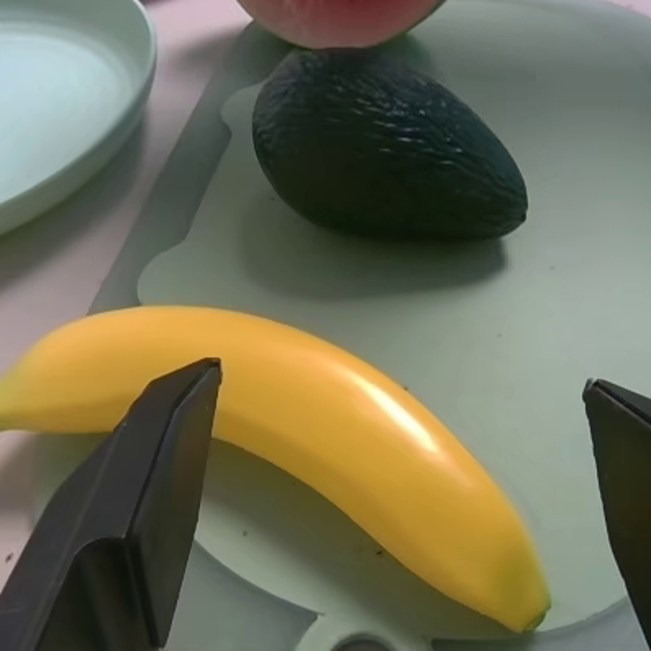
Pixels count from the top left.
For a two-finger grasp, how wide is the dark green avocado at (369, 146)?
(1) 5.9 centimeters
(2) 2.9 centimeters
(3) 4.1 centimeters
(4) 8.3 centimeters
4
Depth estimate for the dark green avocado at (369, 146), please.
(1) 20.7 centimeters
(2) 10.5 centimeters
1
